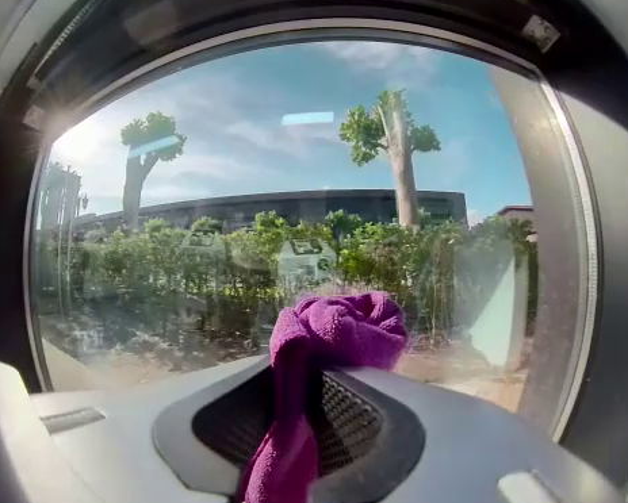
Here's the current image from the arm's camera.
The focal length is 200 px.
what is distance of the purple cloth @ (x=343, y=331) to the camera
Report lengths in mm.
96 mm
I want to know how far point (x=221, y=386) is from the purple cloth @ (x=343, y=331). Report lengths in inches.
2 in
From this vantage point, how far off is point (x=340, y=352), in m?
0.09 m
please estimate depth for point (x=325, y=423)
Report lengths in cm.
8 cm
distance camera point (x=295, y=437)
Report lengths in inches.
3 in
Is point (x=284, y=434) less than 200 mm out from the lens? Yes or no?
yes
